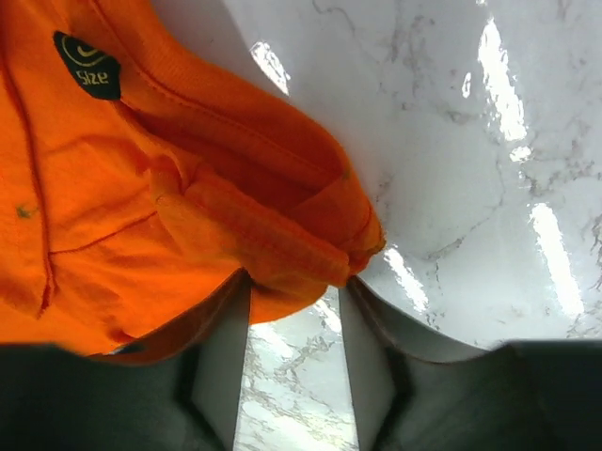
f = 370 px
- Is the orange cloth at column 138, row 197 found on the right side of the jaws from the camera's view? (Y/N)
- N
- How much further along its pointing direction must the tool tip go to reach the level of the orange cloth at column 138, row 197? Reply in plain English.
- Depth-wise, along the approach, the orange cloth at column 138, row 197 lies in front of the fingers by 17 mm.
